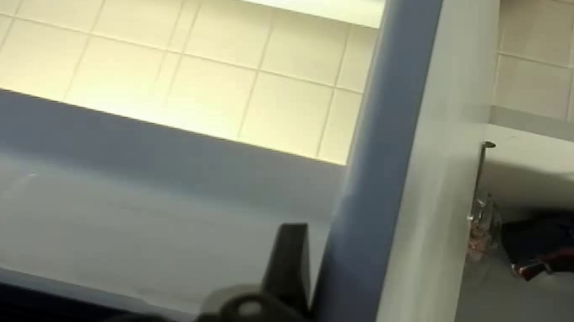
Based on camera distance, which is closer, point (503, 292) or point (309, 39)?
point (503, 292)

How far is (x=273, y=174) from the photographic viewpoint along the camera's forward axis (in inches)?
13.11

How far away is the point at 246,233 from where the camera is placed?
1.127 ft

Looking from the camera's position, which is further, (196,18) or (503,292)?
(196,18)

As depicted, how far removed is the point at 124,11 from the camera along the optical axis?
0.90 m

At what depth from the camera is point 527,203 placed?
2.241 feet

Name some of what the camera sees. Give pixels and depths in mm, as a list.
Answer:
- range hood (71, 197): 362 mm

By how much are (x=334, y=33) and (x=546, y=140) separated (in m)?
0.42

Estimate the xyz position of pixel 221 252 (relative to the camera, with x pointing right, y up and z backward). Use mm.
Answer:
(-37, -54, -368)

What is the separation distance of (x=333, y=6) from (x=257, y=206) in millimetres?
549

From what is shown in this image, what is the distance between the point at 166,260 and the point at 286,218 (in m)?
0.11

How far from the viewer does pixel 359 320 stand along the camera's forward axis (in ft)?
0.46

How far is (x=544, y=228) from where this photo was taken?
2.240ft

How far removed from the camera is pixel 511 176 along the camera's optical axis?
626mm

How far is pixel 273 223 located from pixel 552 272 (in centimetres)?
53.9

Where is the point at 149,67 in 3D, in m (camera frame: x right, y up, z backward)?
(-0.184, 0.128, -0.876)

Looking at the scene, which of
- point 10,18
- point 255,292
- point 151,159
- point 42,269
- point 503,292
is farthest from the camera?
point 10,18

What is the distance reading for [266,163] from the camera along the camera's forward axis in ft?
1.10
